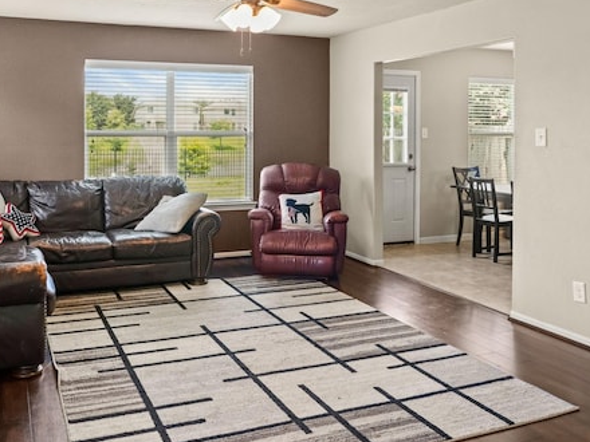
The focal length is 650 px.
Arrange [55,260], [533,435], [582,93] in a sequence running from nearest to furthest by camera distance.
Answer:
1. [533,435]
2. [582,93]
3. [55,260]

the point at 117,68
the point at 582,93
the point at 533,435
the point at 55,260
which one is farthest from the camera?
the point at 117,68

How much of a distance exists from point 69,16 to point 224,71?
172 cm

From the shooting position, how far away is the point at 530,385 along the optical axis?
3548mm

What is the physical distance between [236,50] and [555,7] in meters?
3.31

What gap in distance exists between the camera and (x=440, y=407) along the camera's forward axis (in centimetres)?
320

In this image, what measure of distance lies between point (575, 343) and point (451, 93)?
4332 mm

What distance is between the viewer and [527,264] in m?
4.75

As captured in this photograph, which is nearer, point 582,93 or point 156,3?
point 582,93

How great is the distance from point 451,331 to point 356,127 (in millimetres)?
2923

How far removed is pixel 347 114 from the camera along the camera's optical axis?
274 inches

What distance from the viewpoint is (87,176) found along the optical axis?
623 cm

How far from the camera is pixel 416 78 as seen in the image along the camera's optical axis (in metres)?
7.77

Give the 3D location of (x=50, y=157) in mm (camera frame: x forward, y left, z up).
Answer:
(6002, 2317, 601)

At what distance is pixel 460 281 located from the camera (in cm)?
598

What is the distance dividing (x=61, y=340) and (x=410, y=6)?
12.2 ft

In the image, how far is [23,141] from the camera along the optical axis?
588 cm

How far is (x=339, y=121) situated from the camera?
280 inches

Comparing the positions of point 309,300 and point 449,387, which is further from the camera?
point 309,300

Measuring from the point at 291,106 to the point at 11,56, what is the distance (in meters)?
2.90

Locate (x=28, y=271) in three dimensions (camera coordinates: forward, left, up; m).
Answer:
(3.36, 1.41, -0.27)

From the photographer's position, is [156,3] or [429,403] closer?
[429,403]

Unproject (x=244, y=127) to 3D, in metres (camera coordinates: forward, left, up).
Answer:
(6.95, 0.54, 1.00)
